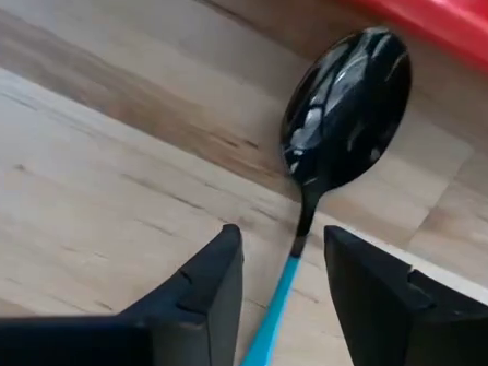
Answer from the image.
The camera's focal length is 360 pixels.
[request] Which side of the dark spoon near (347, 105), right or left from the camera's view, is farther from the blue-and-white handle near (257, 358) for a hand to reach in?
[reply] Right.
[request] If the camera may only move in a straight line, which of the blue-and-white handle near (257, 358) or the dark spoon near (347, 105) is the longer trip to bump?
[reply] The blue-and-white handle.
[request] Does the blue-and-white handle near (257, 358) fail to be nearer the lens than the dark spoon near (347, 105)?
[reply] Yes.
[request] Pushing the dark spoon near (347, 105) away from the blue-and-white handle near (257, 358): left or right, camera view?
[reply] Right.
